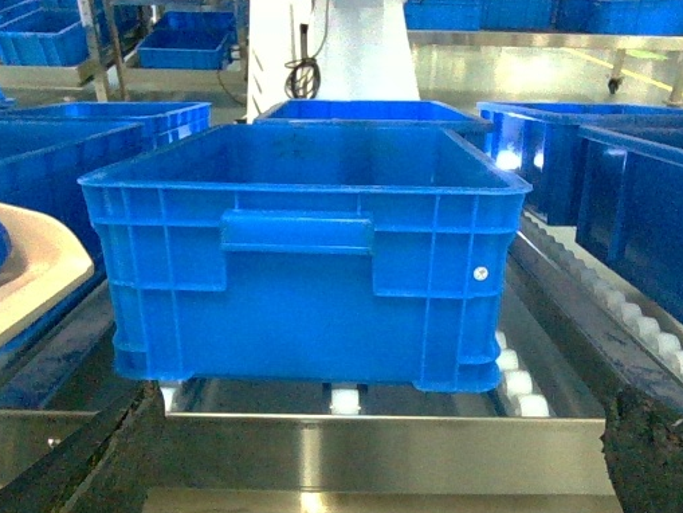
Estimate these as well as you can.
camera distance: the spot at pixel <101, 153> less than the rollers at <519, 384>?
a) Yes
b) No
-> b
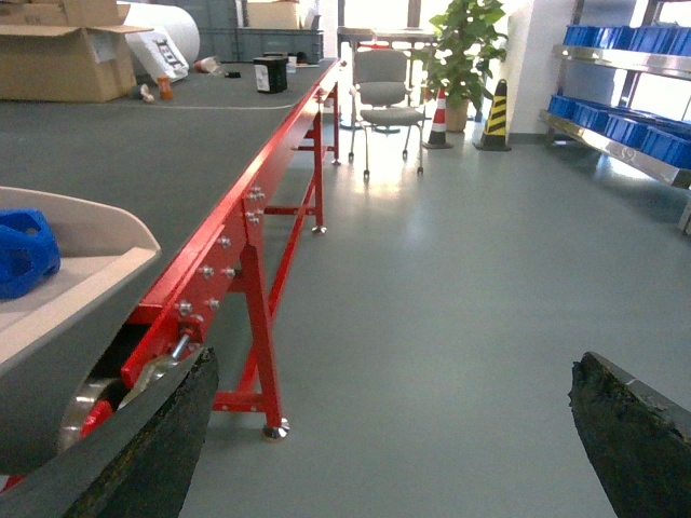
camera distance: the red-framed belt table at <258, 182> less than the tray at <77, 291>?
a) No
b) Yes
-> a
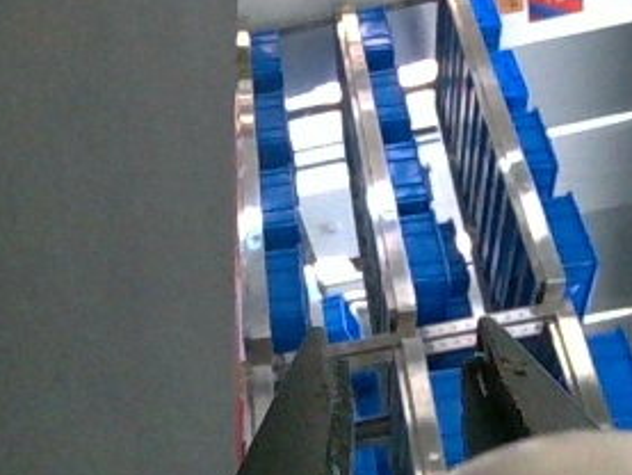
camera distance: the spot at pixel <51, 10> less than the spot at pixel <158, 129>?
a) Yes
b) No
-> a
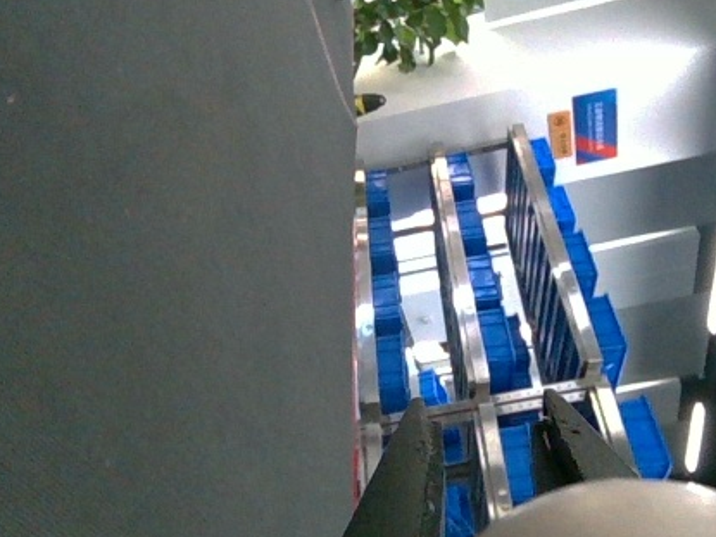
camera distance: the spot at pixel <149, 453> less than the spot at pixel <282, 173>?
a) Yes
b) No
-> a
